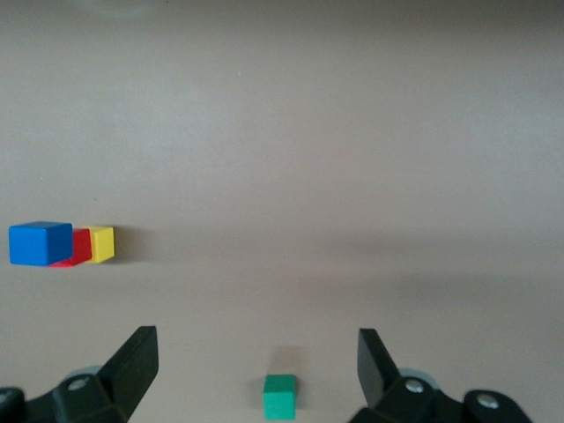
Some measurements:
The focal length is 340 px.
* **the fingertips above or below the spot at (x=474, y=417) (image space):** above
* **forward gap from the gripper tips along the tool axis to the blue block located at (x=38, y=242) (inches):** 10
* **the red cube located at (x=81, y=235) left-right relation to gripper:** left
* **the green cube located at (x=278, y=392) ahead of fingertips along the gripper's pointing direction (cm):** 35
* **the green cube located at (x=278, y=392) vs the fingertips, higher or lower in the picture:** lower
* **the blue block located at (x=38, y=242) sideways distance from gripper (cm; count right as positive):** -30
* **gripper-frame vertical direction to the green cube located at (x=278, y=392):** down
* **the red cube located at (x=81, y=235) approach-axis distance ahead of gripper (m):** 0.34
